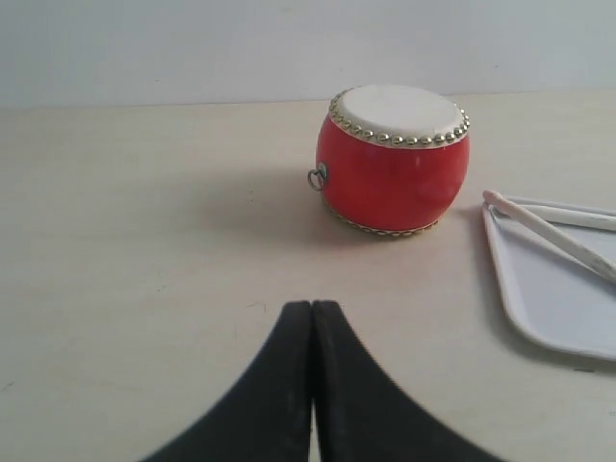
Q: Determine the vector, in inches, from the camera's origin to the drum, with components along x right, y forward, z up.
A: 2.6, 15.1, 1.2
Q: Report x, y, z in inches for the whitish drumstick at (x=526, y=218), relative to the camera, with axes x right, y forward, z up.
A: 8.0, 17.2, -0.3
